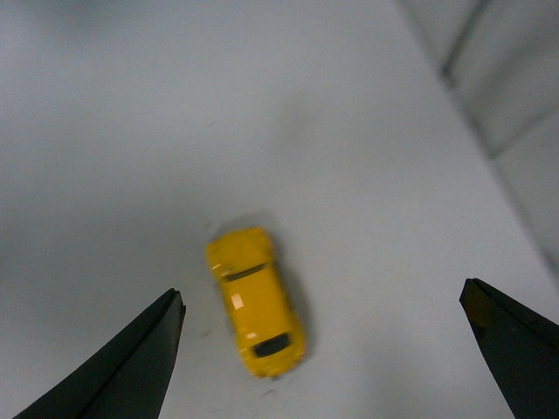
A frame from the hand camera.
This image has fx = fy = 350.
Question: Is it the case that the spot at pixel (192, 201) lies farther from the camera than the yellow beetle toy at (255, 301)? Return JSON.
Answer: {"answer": true}

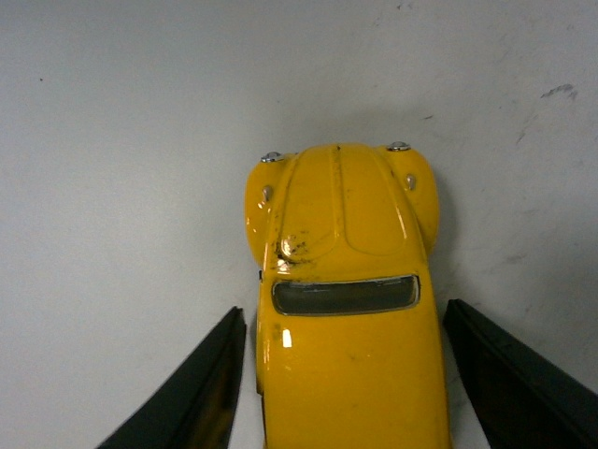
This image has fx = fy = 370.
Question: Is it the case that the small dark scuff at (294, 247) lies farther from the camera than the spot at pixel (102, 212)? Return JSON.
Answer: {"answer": false}

